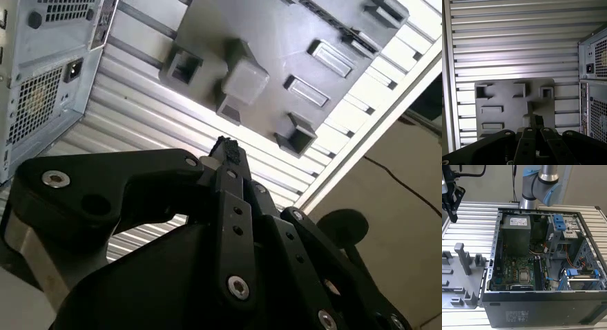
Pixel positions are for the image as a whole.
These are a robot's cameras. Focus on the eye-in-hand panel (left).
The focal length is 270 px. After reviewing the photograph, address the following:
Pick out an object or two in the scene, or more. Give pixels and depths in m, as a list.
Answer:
- case (41, 68): 0.202 m
- holder (276, 41): 0.311 m

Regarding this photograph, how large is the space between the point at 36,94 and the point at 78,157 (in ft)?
0.697

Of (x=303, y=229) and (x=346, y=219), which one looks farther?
(x=346, y=219)

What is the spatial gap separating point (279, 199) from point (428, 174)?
1374 millimetres

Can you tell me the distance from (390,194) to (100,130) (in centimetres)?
156.5

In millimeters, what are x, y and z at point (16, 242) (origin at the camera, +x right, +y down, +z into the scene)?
(-53, 20, 71)

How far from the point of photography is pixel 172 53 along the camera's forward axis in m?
0.320

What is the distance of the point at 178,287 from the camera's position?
2.49 inches

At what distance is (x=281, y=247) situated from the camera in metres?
0.084

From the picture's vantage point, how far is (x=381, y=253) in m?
1.742

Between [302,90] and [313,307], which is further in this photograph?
[302,90]

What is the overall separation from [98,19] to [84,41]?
0.092 ft

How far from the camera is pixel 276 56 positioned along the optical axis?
320mm

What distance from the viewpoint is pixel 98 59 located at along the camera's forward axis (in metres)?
0.320

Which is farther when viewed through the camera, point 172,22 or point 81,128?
point 81,128

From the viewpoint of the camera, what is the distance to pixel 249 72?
0.197 metres

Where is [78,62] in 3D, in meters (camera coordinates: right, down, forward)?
(-0.154, -0.112, 0.295)

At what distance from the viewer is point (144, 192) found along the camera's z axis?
0.287 feet
